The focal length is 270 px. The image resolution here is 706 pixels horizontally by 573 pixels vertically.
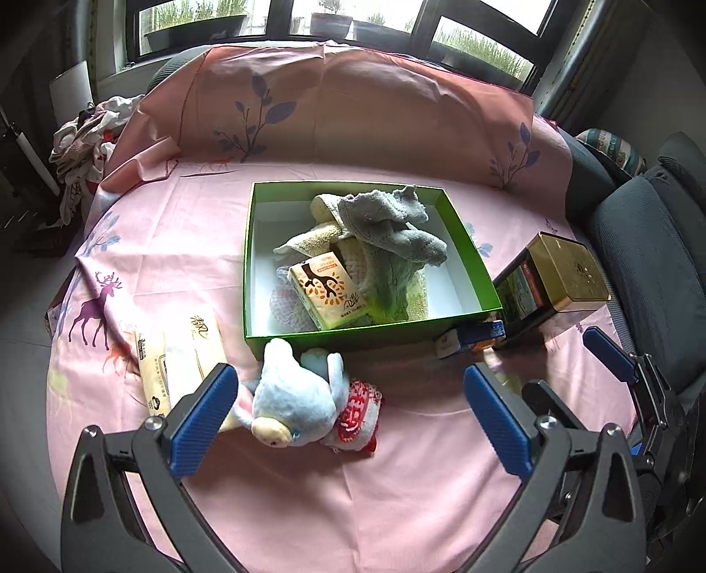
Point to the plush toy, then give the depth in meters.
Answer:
(295,397), 0.166 meters

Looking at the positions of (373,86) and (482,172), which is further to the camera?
(482,172)

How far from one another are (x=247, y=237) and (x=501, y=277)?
30.8cm

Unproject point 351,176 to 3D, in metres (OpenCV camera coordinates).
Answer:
(-0.005, -0.199, 0.451)

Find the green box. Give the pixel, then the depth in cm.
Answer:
(247, 264), 25.1 cm

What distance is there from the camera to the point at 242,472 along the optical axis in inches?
7.69

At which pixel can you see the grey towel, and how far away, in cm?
(392, 225), 25.2 cm

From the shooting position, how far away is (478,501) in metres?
0.209

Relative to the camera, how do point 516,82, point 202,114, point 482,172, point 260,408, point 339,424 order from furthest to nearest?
1. point 516,82
2. point 482,172
3. point 202,114
4. point 339,424
5. point 260,408

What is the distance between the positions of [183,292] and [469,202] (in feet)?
1.682

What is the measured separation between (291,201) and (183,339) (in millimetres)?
220

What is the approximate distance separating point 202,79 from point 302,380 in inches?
21.23

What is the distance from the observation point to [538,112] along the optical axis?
84.1 centimetres

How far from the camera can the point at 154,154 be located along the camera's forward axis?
343 millimetres

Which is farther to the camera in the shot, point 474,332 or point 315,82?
point 315,82

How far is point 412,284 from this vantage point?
0.309m

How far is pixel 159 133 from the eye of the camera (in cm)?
34.7

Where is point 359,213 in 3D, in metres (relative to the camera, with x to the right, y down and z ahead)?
(0.005, -0.066, 0.232)

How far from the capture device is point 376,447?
0.227 meters

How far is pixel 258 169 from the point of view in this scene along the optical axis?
1.357 feet
